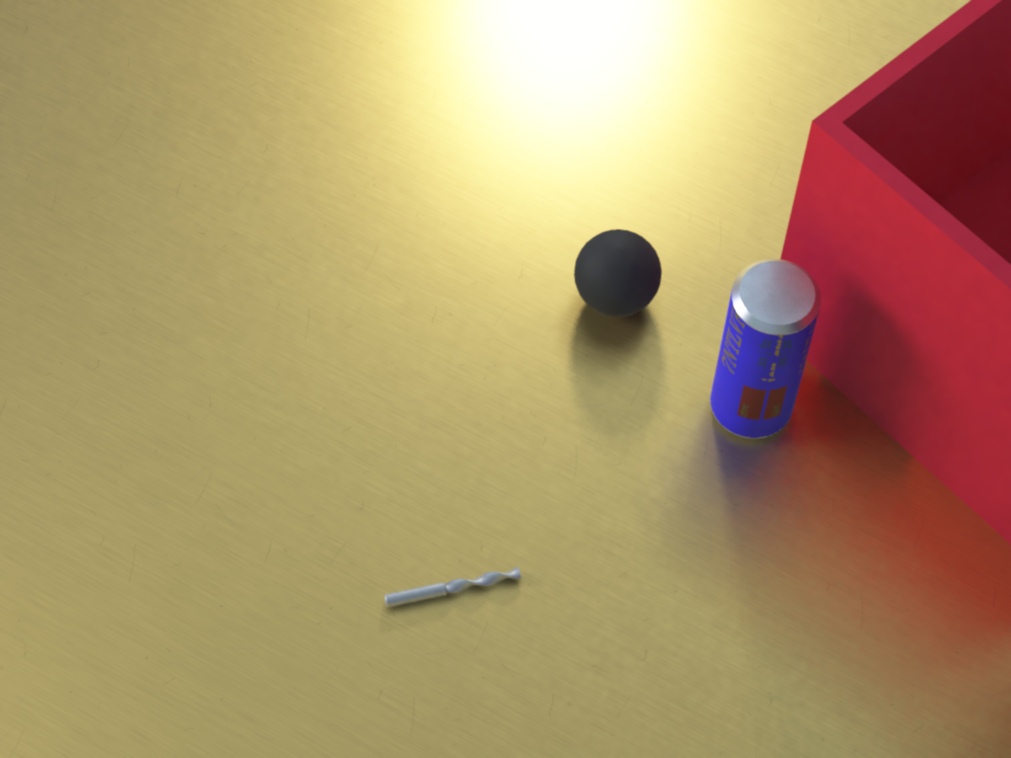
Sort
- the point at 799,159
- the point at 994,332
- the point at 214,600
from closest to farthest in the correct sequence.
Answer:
the point at 994,332 < the point at 214,600 < the point at 799,159

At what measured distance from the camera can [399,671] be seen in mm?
1398

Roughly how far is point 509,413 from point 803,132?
0.994ft

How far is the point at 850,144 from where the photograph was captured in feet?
4.370

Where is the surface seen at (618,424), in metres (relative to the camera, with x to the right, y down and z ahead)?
(0.072, 0.029, 1.488)

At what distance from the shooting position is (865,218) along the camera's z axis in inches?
53.44

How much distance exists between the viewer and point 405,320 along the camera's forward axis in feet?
4.998

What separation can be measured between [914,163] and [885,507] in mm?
219

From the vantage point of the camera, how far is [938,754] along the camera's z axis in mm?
1380

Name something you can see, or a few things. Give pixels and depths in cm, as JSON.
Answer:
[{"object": "ball", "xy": [617, 273], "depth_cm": 148.4}]

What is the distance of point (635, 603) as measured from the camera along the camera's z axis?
142.4 cm

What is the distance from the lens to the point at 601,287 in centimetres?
148.9

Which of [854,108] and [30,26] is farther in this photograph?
[30,26]

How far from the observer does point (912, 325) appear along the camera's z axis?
4.551ft

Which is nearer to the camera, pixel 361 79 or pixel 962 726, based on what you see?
pixel 962 726

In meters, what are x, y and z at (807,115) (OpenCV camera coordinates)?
(0.209, -0.182, 1.616)

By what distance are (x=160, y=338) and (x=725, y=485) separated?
376 millimetres

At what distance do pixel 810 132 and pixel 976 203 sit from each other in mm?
271
